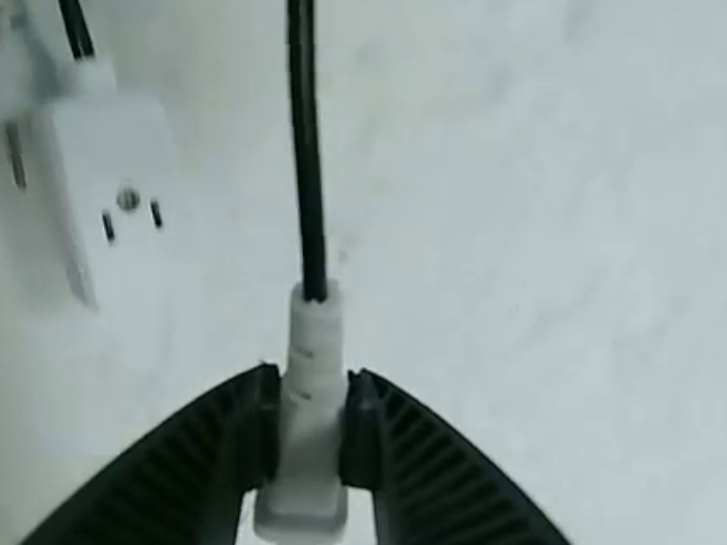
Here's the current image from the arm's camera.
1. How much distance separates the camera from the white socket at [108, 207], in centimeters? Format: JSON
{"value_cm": 20.0}
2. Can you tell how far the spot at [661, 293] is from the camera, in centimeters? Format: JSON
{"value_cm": 23.0}
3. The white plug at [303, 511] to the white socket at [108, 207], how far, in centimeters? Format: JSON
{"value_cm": 10.9}
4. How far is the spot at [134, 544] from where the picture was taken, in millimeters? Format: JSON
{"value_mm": 90}
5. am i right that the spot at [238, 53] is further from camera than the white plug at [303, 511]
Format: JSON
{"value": true}
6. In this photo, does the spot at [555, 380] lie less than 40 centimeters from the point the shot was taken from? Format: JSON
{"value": true}
